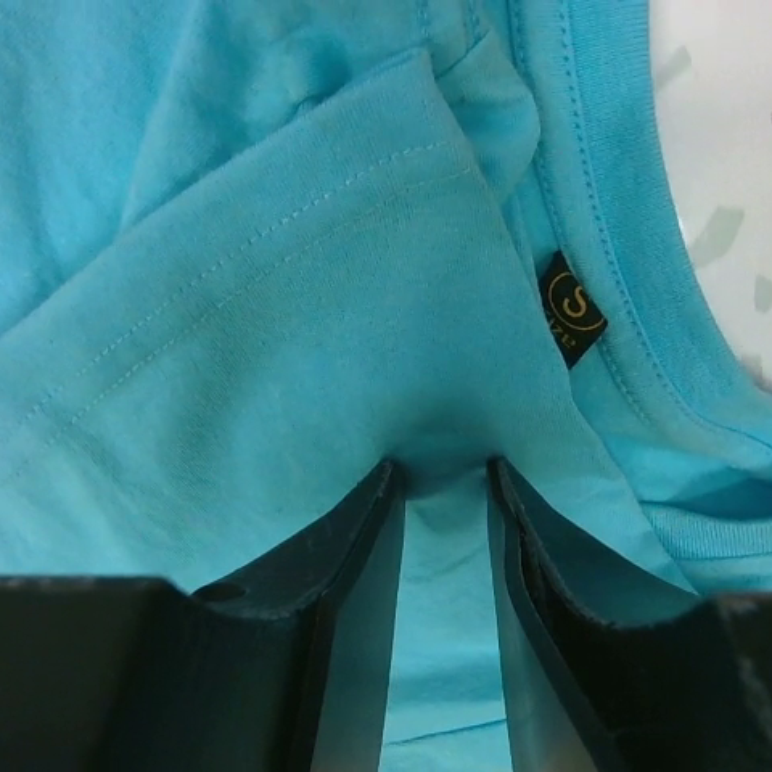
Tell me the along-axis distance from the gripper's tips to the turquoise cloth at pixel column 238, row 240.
15 millimetres.
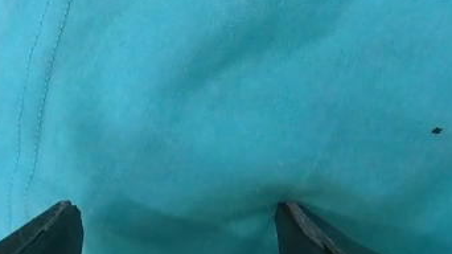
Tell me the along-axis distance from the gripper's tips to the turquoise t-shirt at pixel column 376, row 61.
18 millimetres.
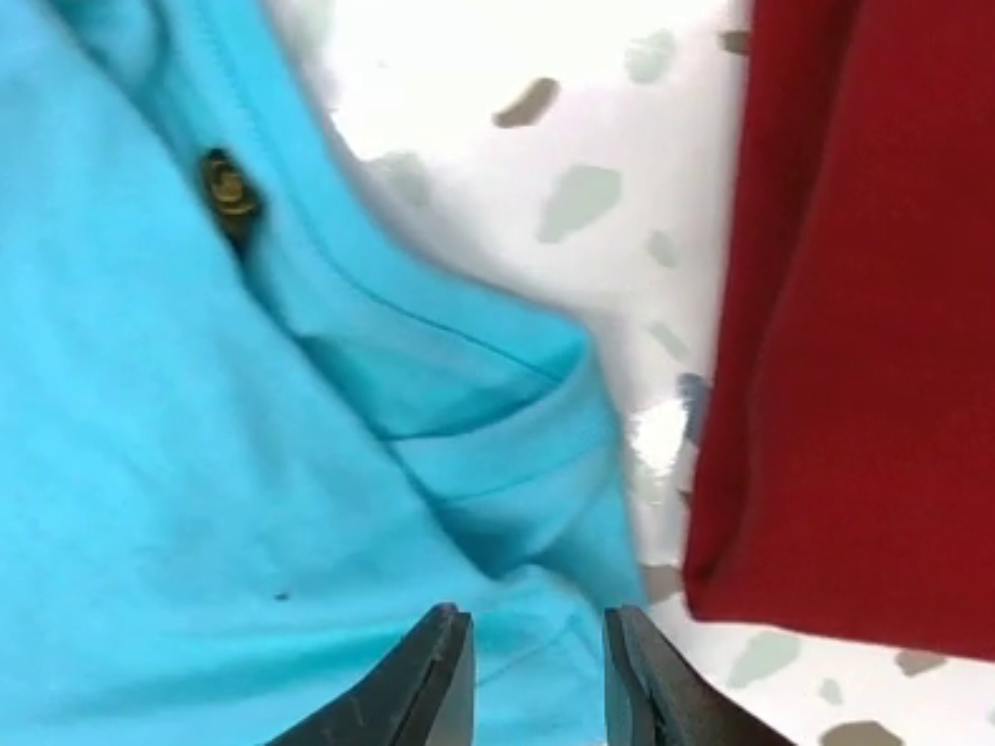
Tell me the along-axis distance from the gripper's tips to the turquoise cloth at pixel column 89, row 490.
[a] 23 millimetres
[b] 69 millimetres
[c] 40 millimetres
b
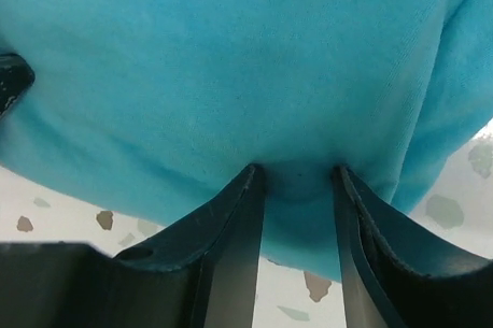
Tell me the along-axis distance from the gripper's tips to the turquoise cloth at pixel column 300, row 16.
18 millimetres.
